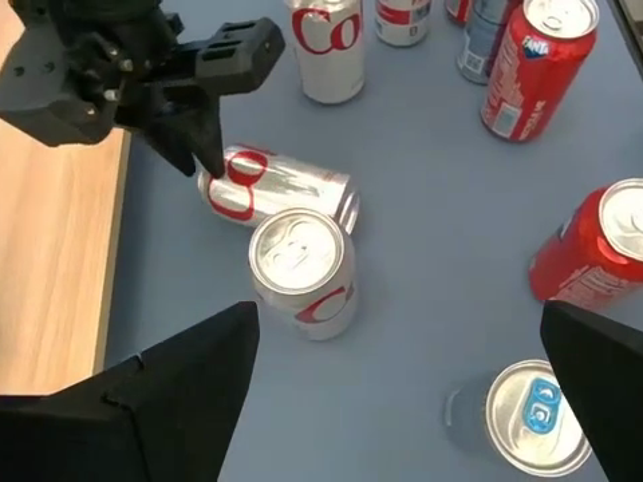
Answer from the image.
Question: How far left/right must the TCP travel to sit in line with the silver-topped can seen at column 509, row 417 (centimeters)?
Answer: 5.6 right

Question: Within 3.4cm, is the end effector aimed at the silver can seen at column 271, row 182?
Answer: no

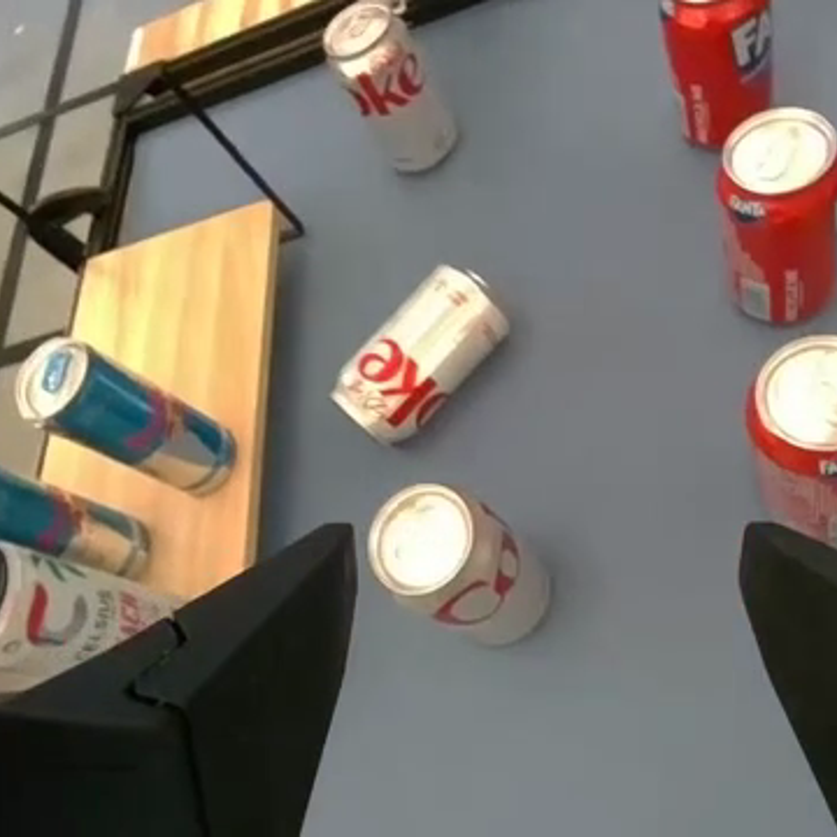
Question: How far left/right must the TCP travel to sit in line with the blue slim can seen at column 91, row 403 (centimeters)?
Answer: 22.4 left

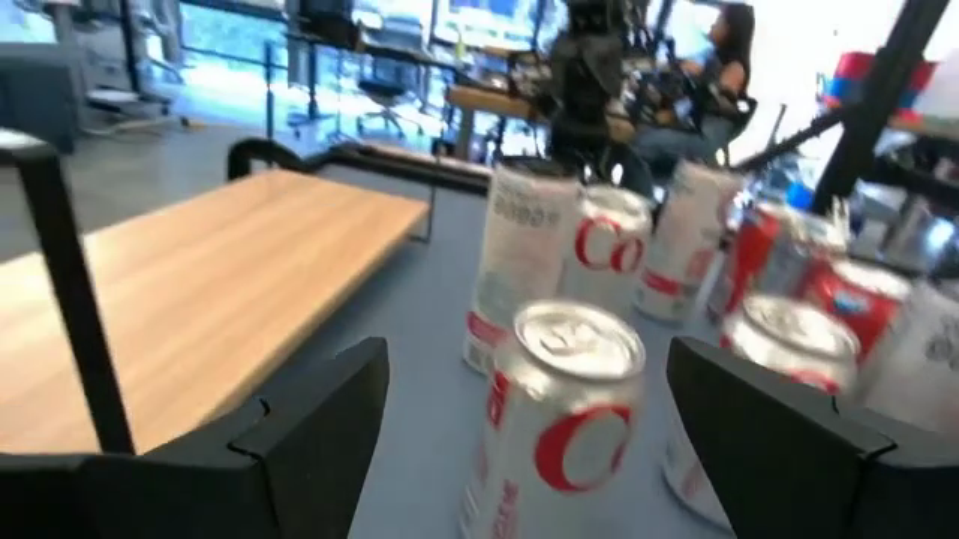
Question: How far left/right must the TCP travel to sit in line with the silver can seen at column 610, row 234 (centimeters)?
Answer: 9.1 right

